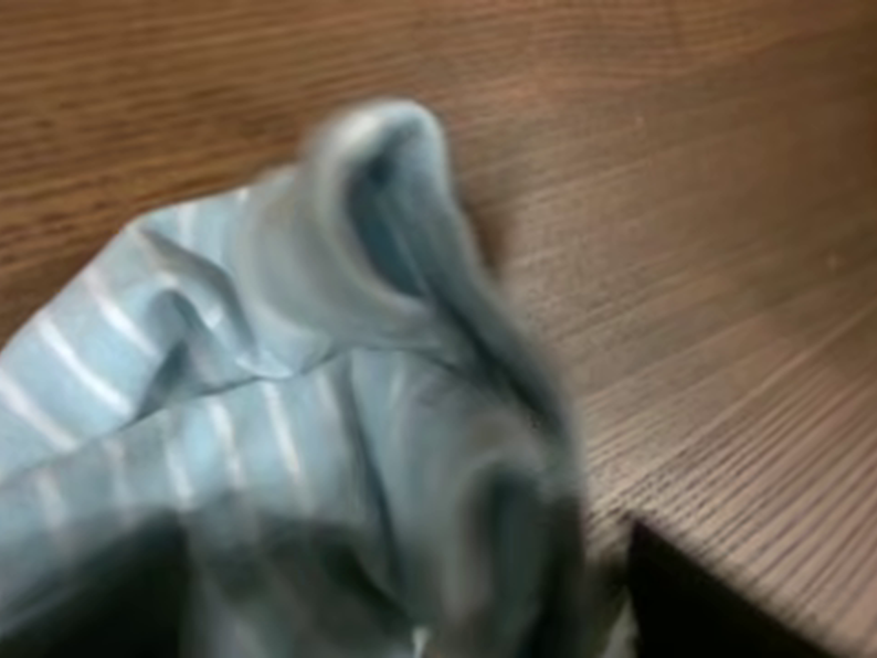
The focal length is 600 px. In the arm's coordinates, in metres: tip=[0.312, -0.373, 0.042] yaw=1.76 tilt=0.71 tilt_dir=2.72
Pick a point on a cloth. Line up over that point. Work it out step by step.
Cloth: at (247, 466)
Going straight down, the gripper lands at: (322, 497)
Offset right in the picture ≈ -0.017 m
Offset up in the picture ≈ 0.007 m
Picture right, in the arm's axes = (cos(yaw), sin(yaw)) = (cos(1.76), sin(1.76)) = (-0.188, 0.982)
Picture up, in the arm's axes = (-sin(yaw), cos(yaw)) = (-0.982, -0.188)
Move = offset right * picture right + offset up * picture up = -0.017 * (-0.188, 0.982) + 0.007 * (-0.982, -0.188) = (-0.004, -0.018) m
Goal = tip + move = (0.312, -0.373) + (-0.004, -0.018) = (0.308, -0.391) m
Distance to move = sqrt((-0.004)^2 + (-0.018)^2) = 0.018 m
Lined up already (within 0.02 m)? 0.018 < 0.02, so yes
